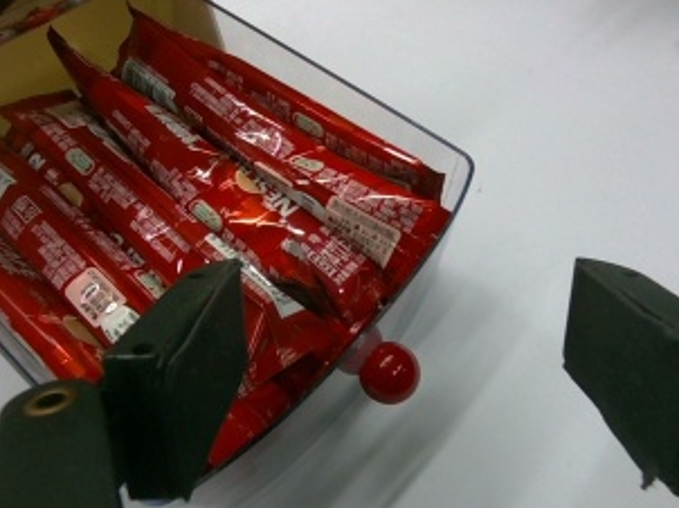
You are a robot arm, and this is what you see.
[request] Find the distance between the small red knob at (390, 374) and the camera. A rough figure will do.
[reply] 0.13 m.
